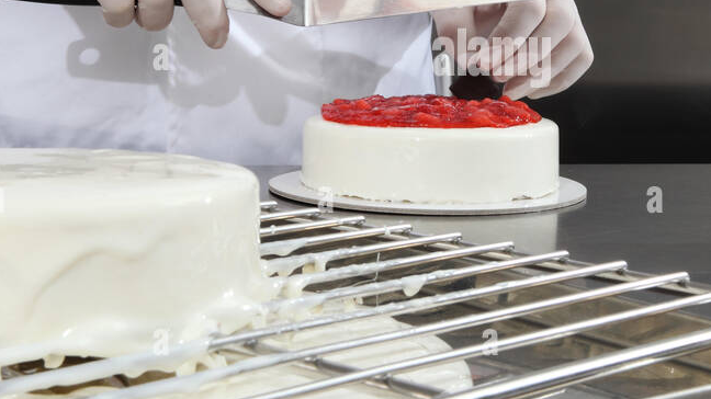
### Tell me how far into the scene the red strawberry glaze topping @ <429, 112> sits, measured from the camera.
A) 2 ft
B) 4 ft
B

### Relative to the camera, is the spot at pixel <190, 136> nearer than the spot at pixel <177, 261>?
A) No
B) Yes
A

### how far away is the round cake with strawberry topping @ <430, 149> from the camera in this shot
A) 8 ft
B) 1 ft
C) 4 ft
D) 2 ft
C

### Estimate depth: the spot at pixel <291, 44>.
A) 21 ft
B) 10 ft
C) 4 ft
C

### What is the depth value of the spot at pixel <501, 203>?
A) 3 ft
B) 2 ft
C) 4 ft
D) 6 ft
C

